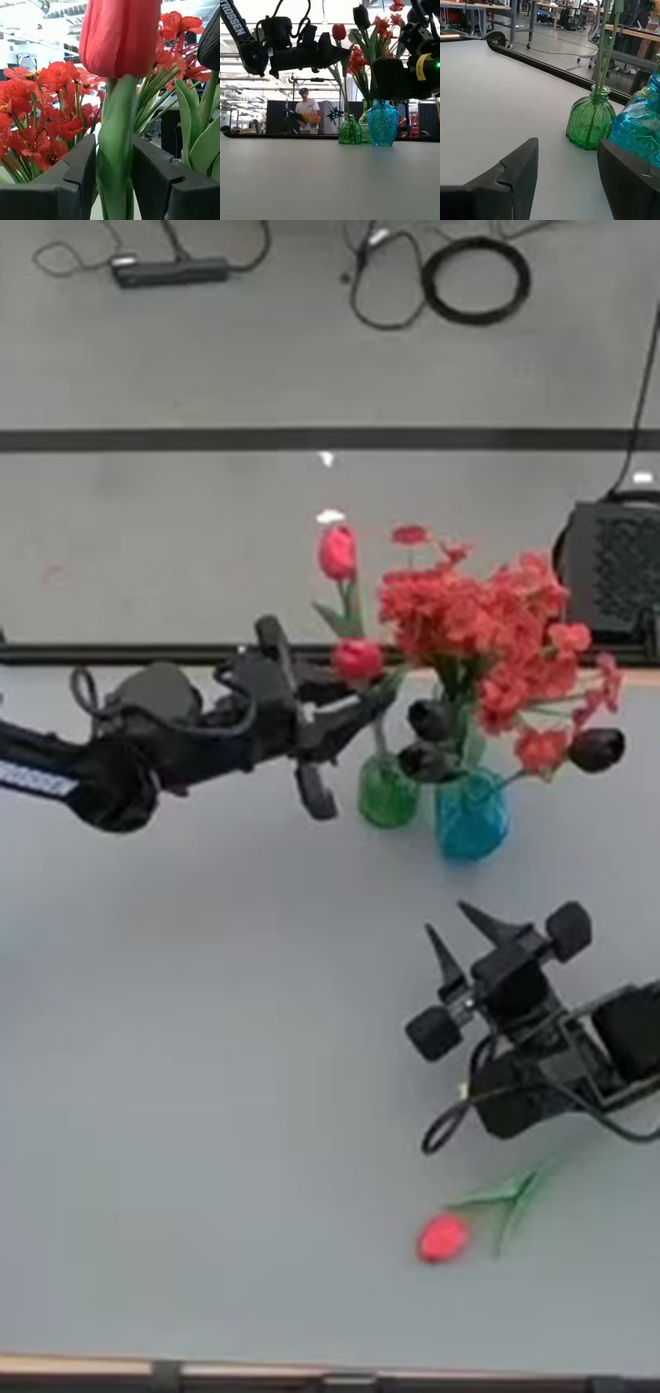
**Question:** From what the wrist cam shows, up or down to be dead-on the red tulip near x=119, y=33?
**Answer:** up

